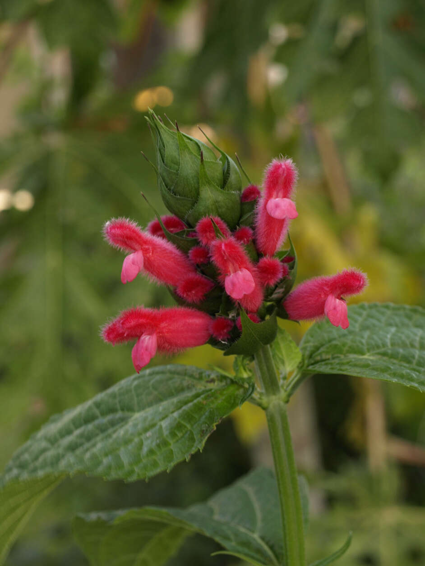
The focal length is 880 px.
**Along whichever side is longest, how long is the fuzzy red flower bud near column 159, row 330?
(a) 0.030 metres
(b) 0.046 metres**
(a)

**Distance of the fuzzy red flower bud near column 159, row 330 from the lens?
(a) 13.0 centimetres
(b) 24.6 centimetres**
(b)

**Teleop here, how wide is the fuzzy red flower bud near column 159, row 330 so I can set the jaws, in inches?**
0.5 inches.

